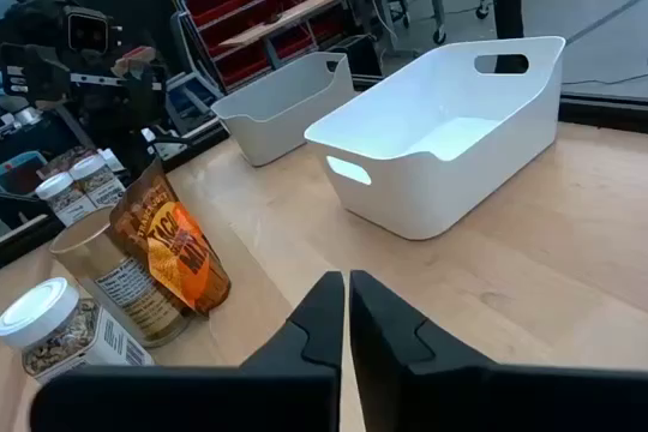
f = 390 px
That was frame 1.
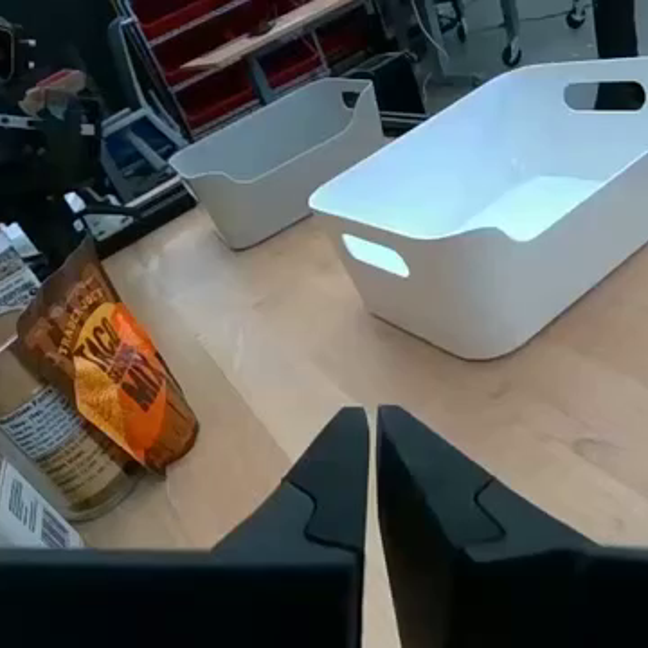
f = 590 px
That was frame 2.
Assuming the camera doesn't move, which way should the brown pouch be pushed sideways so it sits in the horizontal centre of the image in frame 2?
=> right
